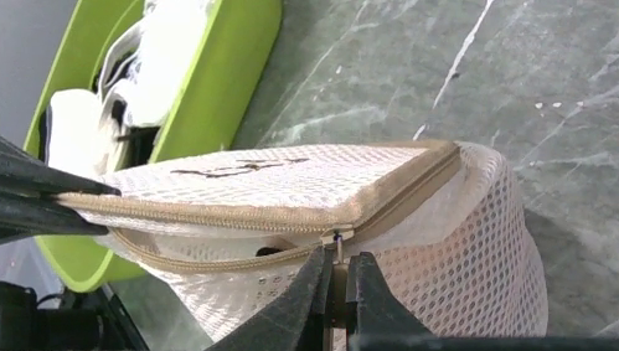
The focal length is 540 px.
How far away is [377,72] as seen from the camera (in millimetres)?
406

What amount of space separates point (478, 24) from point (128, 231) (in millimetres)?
274

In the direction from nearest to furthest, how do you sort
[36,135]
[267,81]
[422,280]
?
[422,280] → [267,81] → [36,135]

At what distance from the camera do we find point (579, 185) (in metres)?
0.28

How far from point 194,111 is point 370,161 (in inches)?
11.46

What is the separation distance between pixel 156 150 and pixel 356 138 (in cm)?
15.8

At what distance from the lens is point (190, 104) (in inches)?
17.32

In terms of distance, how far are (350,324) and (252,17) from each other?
0.40m

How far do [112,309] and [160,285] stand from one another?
0.08m

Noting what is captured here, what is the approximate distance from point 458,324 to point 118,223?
11.5cm

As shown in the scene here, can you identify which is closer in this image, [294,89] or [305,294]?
[305,294]

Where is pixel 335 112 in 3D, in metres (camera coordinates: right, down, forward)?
(0.021, -0.050, 0.428)

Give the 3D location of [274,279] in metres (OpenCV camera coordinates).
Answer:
(-0.010, 0.031, 0.160)

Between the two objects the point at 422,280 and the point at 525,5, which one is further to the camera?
the point at 525,5

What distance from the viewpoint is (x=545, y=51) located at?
1.033 feet

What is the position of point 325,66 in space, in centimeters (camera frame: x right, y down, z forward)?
(1.4, -9.0, 44.8)

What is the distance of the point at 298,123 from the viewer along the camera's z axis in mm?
456

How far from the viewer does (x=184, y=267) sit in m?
0.16

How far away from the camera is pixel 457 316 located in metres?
0.18

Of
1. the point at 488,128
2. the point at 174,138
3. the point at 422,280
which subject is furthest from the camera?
the point at 174,138

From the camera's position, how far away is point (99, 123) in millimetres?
558

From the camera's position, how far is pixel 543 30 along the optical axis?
318mm

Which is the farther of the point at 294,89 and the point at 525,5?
the point at 294,89
